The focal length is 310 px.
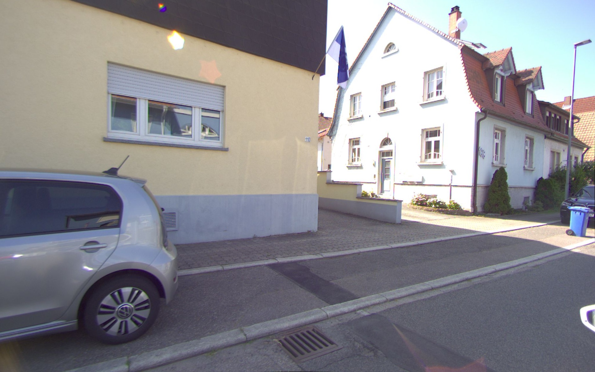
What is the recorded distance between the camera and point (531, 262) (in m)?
6.39

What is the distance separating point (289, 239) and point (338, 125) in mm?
15245

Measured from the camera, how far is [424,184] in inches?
617

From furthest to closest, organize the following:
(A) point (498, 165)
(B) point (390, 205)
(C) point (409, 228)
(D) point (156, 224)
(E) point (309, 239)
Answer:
(A) point (498, 165) > (B) point (390, 205) > (C) point (409, 228) > (E) point (309, 239) > (D) point (156, 224)

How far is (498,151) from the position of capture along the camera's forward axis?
15.7 meters

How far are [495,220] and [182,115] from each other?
40.7 ft

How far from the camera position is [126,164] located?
18.6 feet

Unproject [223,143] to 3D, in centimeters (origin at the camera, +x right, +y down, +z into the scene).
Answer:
(-168, -94, 678)

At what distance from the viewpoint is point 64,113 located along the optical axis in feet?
16.7

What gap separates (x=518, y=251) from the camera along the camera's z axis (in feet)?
23.1

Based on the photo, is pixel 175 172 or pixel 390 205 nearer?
pixel 175 172

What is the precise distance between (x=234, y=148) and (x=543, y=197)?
759 inches

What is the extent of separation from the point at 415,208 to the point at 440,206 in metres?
1.07

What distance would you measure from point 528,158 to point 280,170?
1759cm

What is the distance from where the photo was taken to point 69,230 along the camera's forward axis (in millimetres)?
2532

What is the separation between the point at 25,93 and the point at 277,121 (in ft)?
15.3

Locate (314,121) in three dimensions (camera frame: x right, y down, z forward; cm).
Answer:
(40, -175, 830)

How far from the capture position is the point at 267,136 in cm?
742

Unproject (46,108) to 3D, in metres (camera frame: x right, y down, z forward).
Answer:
(-4.12, -1.24, 4.96)

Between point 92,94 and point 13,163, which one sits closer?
point 13,163

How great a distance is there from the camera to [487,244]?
7.78 meters

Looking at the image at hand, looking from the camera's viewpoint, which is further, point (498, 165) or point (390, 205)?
point (498, 165)

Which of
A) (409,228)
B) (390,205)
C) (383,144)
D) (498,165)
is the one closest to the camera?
(409,228)
